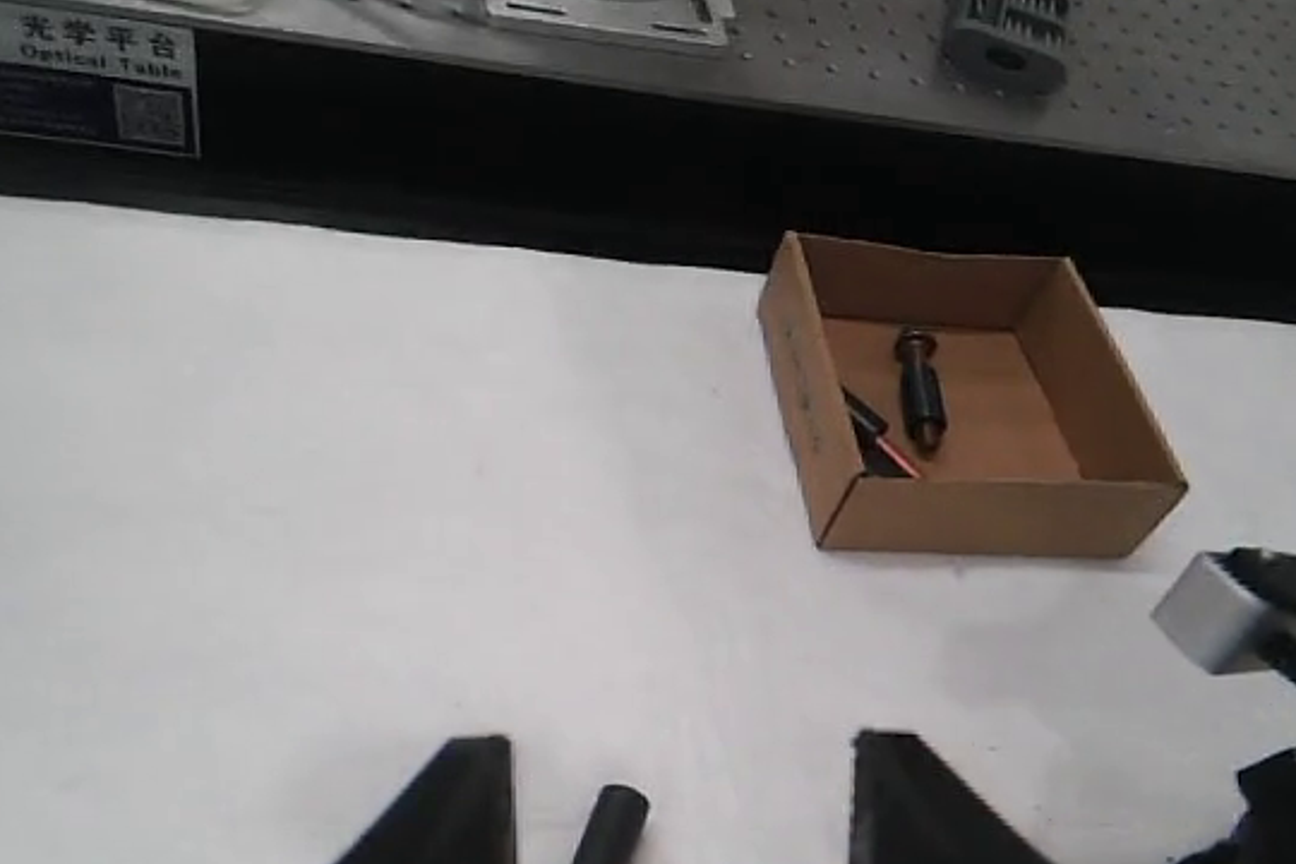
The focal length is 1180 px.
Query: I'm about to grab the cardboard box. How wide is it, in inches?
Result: 6.4
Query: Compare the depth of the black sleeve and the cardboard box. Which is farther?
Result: cardboard box
